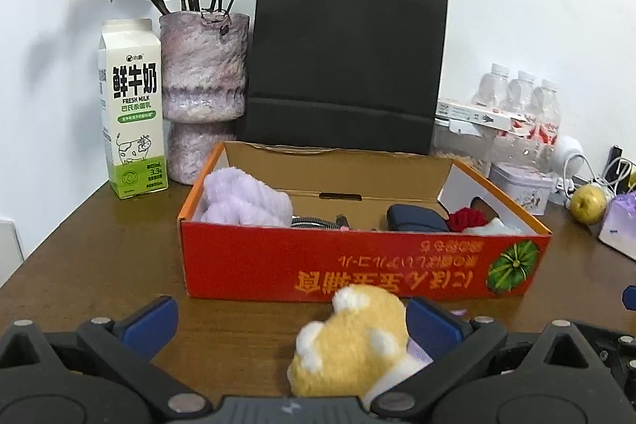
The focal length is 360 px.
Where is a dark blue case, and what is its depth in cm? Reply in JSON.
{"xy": [414, 217], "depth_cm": 37.0}
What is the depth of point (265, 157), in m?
0.452
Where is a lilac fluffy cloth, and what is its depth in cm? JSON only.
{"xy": [242, 200], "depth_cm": 25.4}
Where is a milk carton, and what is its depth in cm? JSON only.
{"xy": [134, 107], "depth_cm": 39.6}
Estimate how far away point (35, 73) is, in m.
0.504
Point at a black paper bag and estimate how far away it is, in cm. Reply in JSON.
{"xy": [345, 59], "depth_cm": 42.1}
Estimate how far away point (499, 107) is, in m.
0.508
